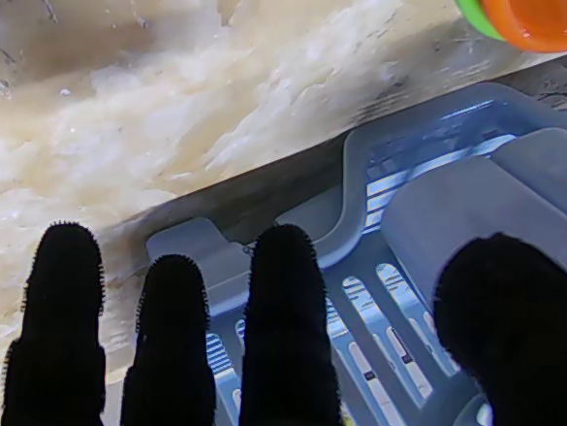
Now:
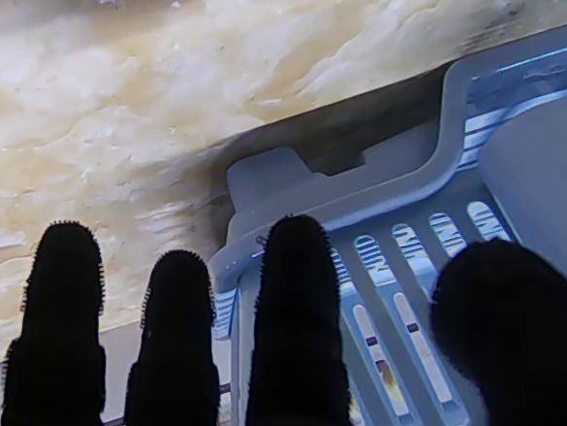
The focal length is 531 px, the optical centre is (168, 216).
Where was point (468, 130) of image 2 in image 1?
[371, 193]
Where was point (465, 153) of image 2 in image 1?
[369, 216]
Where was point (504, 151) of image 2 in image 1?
[404, 213]
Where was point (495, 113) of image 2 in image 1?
[396, 175]
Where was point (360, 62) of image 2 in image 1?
[262, 135]
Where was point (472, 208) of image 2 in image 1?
[382, 271]
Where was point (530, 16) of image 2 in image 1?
[415, 86]
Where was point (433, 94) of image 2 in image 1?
[337, 161]
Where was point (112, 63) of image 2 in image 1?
[7, 149]
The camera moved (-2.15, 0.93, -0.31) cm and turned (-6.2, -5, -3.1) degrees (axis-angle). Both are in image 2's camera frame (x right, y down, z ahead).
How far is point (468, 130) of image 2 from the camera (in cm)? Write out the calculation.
Same point in image 1: (371, 193)
Lens distortion: small
With the camera's turn undone = (371, 193) rotated by (6.2, 5, 3.1) degrees = (431, 146)
Parallax in x = 431 - 468 = -37 px
Pixels from centre = 431 - 168 = 263 px
Depth = (focal length * move right - pixels from centre * move ahead) / parallax = (531 * (-2.15) - 263 * (-0.31)) / (-37) = (-1141.65 - (-81.53)) / (-37) = -1060.12 / (-37) = 28.7 cm
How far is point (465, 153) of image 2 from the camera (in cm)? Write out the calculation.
Same point in image 1: (369, 216)
Lens distortion: small
With the camera's turn undone = (369, 216) rotated by (6.2, 5, 3.1) degrees = (426, 170)
Parallax in x = 426 - 465 = -39 px
Pixels from centre = 426 - 168 = 258 px
Depth = (focal length * move right - pixels from centre * move ahead) / parallax = (531 * (-2.15) - 258 * (-0.31)) / (-39) = (-1141.65 - (-79.98)) / (-39) = -1061.67 / (-39) = 27.2 cm
